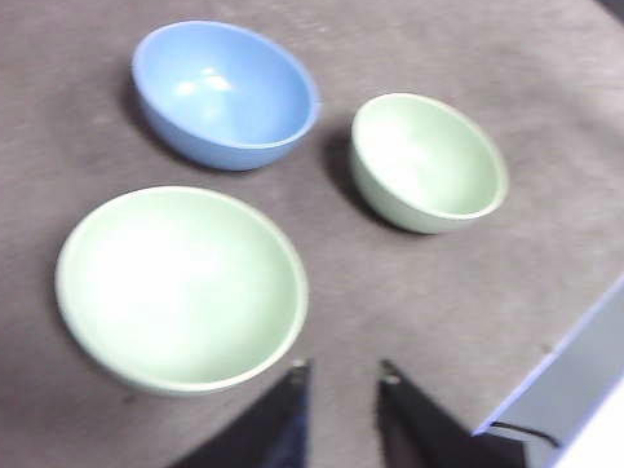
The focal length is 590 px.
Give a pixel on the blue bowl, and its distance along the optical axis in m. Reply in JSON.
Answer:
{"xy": [224, 93], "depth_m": 0.511}

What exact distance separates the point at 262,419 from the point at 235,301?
0.994 ft

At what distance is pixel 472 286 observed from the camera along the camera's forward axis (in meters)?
0.485

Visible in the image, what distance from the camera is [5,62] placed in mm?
471

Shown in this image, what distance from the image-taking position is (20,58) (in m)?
0.477

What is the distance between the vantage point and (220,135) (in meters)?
0.493

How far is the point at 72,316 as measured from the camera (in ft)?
1.017

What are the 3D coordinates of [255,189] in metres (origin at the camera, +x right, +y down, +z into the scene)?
(-0.045, -0.036, 0.476)

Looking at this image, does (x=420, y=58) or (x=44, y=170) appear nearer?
(x=44, y=170)

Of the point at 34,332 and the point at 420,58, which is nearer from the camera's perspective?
the point at 34,332

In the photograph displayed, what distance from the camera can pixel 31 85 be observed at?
18.30 inches

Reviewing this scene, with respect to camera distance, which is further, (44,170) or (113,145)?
(113,145)

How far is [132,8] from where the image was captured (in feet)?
1.827

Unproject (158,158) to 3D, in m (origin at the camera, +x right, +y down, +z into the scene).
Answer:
(-0.118, -0.058, 0.463)

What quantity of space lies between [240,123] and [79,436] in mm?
278

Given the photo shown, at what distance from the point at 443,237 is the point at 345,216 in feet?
0.303

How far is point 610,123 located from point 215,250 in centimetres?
55.8

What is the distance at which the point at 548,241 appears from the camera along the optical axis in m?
0.549
